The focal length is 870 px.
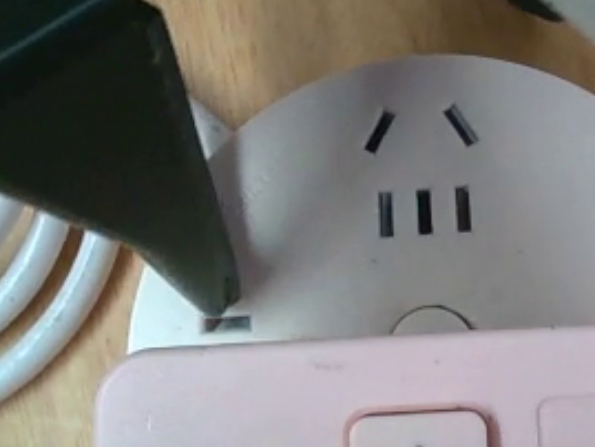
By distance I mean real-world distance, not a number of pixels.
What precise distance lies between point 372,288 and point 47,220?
0.072m

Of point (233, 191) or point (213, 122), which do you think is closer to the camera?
point (233, 191)

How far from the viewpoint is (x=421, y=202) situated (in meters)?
0.141

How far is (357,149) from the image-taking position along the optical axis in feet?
0.479

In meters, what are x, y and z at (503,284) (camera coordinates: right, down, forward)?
(0.033, 0.010, 0.136)

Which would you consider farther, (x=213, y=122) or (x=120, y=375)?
(x=213, y=122)

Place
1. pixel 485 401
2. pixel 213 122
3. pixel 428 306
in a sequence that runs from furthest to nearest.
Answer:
pixel 213 122, pixel 428 306, pixel 485 401

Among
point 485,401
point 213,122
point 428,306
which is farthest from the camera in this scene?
point 213,122

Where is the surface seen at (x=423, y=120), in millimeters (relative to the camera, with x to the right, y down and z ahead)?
(21, -17, 144)

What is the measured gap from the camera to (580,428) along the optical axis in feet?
0.250

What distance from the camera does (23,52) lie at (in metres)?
0.070

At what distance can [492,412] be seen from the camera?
78mm

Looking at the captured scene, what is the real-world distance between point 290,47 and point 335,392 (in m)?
0.114

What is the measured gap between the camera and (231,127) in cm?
18.2

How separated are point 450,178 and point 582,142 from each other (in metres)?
0.022

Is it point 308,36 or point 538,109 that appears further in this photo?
point 308,36

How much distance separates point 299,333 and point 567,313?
43 millimetres

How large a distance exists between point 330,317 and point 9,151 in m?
0.075

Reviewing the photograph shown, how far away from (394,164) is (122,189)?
62 mm

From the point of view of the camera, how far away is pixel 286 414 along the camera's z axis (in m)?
0.082

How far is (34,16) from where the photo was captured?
0.072 metres

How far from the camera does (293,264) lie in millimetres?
144

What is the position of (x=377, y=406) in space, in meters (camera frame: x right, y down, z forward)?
(0.007, 0.017, 0.080)
